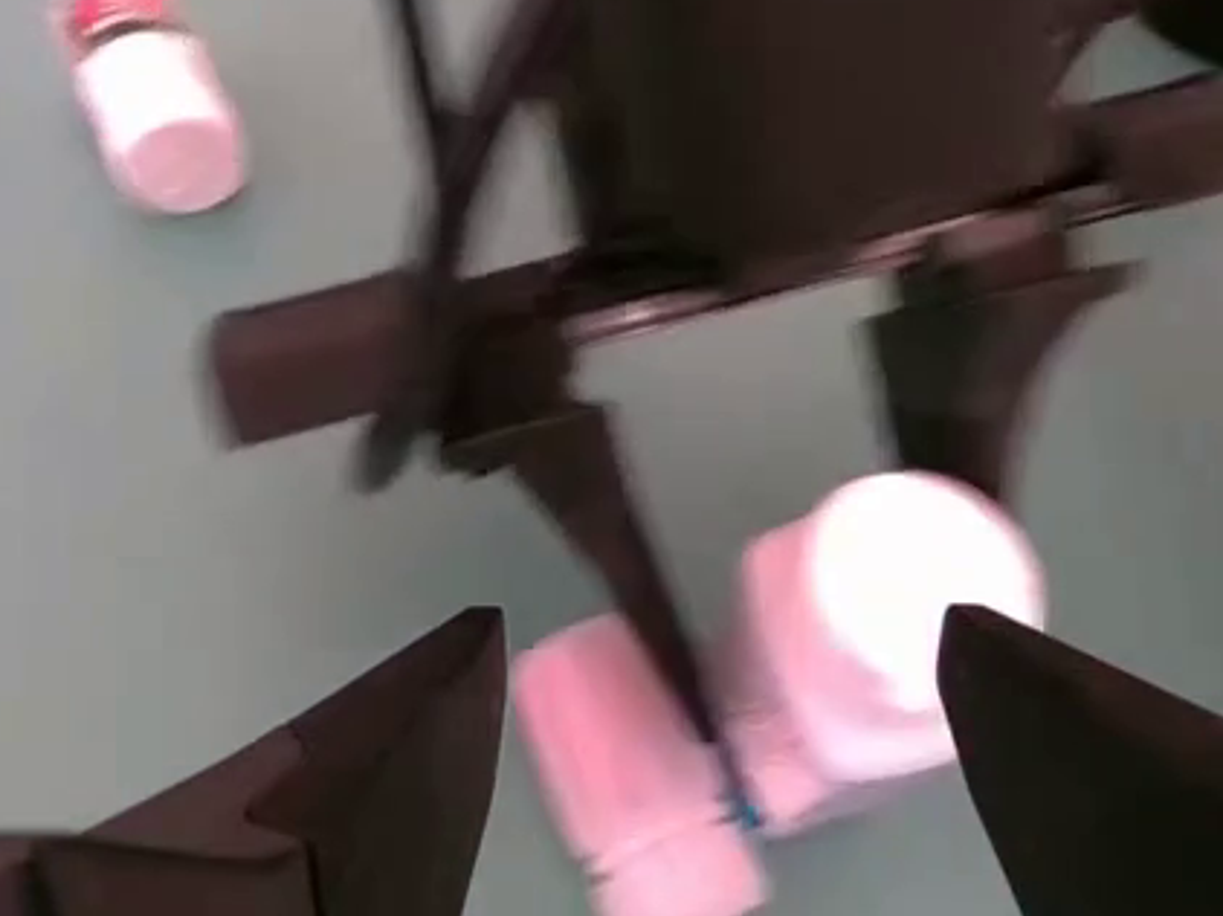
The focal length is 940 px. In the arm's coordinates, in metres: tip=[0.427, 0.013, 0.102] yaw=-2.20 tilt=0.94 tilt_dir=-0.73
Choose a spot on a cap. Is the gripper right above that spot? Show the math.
Cap: pixel (688, 885)
Going straight down, the gripper lands at: (626, 811)
Offset right in the image ≈ 0.012 m
Offset up in the image ≈ -0.013 m
Image right, in the arm's axes = (cos(yaw), sin(yaw)) = (cos(-2.20), sin(-2.20)) = (-0.589, -0.808)
Image up, in the arm's axes = (-sin(yaw), cos(yaw)) = (0.808, -0.589)
Move = offset right × image right + offset up × image up = 0.012 × (-0.589, -0.808) + (-0.013) × (0.808, -0.589) = (-0.018, -0.002) m
New position = tip + move = (0.427, 0.013) + (-0.018, -0.002) = (0.409, 0.011) m
Distance to move = √((-0.018)² + (-0.002)²) = 0.018 m
Lined up (within 0.02 m)? 0.018 < 0.02, so yes
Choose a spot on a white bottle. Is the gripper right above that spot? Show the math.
White bottle: pixel (905, 549)
Going straight down, the gripper lands at: (626, 811)
Offset right in the image ≈ 0.039 m
Offset up in the image ≈ 0.030 m
Image right, in the arm's axes = (cos(yaw), sin(yaw)) = (cos(-2.20), sin(-2.20)) = (-0.589, -0.808)
Image up, in the arm's axes = (-sin(yaw), cos(yaw)) = (0.808, -0.589)
Move = offset right × image right + offset up × image up = 0.039 × (-0.589, -0.808) + 0.030 × (0.808, -0.589) = (0.001, -0.049) m
New position = tip + move = (0.427, 0.013) + (0.001, -0.049) = (0.428, -0.036) m
Distance to move = √(0.001² + (-0.049)²) = 0.049 m
Lined up (within 0.02 m)? 0.049 ≥ 0.02, so no
